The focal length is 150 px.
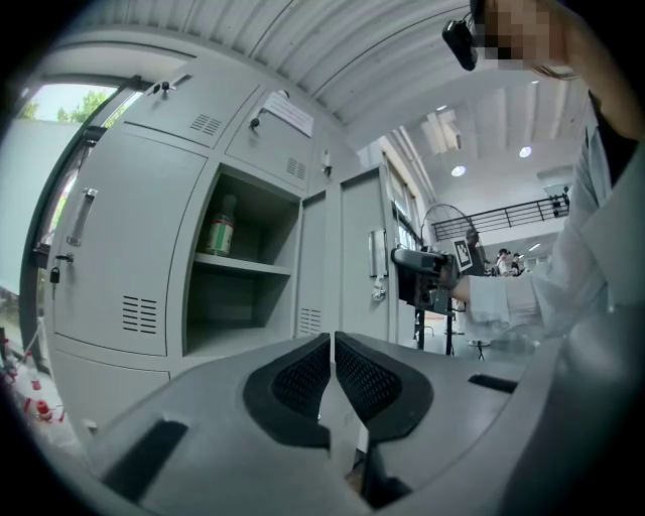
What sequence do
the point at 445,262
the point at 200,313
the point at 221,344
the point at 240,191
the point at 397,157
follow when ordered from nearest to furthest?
the point at 445,262 → the point at 221,344 → the point at 240,191 → the point at 200,313 → the point at 397,157

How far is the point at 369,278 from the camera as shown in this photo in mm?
291

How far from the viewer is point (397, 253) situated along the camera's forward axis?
23.1cm

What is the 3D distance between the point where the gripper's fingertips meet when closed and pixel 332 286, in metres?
0.22

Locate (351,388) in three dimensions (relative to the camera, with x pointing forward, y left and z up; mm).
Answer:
(81, -16, -85)

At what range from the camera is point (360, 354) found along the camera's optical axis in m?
0.08

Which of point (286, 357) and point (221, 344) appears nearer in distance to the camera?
point (286, 357)

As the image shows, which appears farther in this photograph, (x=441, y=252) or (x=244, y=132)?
(x=244, y=132)

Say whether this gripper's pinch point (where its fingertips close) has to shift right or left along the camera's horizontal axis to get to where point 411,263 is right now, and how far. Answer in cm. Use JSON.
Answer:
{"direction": "right", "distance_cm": 12.7}

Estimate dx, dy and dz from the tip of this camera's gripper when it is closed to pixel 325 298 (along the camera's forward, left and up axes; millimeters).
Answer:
(228, 13, -39)

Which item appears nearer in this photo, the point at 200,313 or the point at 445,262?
the point at 445,262

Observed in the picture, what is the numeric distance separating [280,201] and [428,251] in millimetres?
429

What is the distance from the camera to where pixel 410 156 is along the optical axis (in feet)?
12.72

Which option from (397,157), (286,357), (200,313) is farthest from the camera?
(397,157)

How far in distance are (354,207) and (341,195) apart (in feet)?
0.17

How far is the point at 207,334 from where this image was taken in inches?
13.44

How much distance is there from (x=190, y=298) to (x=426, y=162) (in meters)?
6.35

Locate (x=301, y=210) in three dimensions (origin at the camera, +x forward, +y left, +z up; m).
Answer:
(0.432, 0.074, 0.140)

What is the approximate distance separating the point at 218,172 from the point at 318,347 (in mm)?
413

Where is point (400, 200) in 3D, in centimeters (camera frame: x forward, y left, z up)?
(393.5, -208.0, 164.6)

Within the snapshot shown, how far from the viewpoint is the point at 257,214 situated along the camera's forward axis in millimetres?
537

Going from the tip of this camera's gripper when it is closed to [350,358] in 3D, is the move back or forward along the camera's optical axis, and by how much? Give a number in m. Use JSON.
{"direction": "back", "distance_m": 0.025}

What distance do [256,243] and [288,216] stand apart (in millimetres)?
259

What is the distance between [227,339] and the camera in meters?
0.34

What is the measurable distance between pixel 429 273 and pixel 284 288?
0.39 meters

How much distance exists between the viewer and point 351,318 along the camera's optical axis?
29.7cm

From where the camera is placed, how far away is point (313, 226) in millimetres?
409
